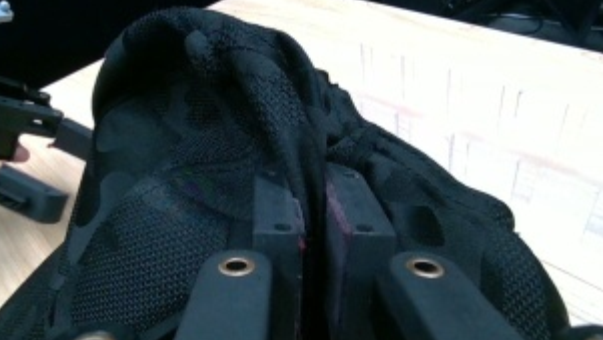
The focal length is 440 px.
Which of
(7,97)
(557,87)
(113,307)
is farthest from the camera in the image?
(557,87)

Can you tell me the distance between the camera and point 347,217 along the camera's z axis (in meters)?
0.084

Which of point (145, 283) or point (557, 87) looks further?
point (557, 87)

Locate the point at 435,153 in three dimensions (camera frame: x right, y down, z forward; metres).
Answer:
(0.081, -0.010, 0.274)

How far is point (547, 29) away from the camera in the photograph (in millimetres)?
1917

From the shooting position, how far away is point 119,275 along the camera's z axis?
8.0 cm

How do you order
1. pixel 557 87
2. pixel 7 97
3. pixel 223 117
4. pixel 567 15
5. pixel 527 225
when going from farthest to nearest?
pixel 567 15 > pixel 557 87 > pixel 7 97 > pixel 527 225 > pixel 223 117

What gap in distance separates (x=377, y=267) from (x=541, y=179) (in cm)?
19.4

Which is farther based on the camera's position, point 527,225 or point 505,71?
point 505,71

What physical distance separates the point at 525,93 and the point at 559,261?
0.105m

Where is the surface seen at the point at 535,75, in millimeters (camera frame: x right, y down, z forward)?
(216, -88, 421)

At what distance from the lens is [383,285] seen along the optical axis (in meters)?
0.073

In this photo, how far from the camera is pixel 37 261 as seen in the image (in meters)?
0.306

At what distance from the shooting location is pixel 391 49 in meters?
0.484

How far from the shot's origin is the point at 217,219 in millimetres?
89

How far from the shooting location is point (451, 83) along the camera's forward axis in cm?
32.2

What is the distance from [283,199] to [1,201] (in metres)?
0.217

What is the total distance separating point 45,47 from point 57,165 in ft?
2.449

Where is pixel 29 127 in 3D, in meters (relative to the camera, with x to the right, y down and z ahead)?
(-0.187, -0.030, 0.286)

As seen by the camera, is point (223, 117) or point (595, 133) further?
point (595, 133)

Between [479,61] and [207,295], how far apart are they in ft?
1.463

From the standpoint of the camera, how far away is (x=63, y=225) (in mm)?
332

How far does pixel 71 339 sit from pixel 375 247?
5.1cm
